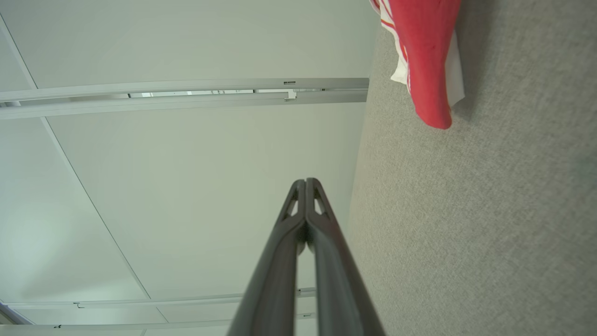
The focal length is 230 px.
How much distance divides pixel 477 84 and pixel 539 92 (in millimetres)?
40

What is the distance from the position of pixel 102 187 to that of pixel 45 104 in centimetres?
28.1

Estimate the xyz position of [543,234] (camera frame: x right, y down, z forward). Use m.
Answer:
(0.126, 0.035, 0.111)

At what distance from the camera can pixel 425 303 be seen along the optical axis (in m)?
0.21

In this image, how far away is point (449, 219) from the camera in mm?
177

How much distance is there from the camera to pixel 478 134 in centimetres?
14.8

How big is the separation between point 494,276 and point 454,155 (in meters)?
0.08

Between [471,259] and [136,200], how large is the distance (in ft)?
2.93

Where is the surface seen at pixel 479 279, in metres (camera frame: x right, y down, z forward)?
(0.125, 0.077, 0.151)

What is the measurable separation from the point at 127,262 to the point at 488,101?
3.906ft

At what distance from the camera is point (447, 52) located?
0.13 m

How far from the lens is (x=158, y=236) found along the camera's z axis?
841mm

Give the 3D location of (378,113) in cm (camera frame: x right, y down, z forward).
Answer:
(10.8, -7.1, 30.3)

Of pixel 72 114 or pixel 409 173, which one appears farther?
pixel 72 114

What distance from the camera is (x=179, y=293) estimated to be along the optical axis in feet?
3.33

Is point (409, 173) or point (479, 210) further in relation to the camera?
point (409, 173)

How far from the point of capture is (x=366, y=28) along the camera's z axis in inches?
21.02

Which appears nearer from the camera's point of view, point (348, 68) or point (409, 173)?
point (409, 173)

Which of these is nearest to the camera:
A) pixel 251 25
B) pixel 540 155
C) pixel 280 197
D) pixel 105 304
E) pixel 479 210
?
pixel 540 155

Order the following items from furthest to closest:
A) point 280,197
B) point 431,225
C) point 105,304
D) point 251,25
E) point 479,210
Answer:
point 105,304 → point 280,197 → point 251,25 → point 431,225 → point 479,210

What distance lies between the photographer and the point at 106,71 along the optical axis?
1.832 feet

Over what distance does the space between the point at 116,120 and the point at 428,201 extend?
0.76 metres

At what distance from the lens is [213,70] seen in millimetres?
572
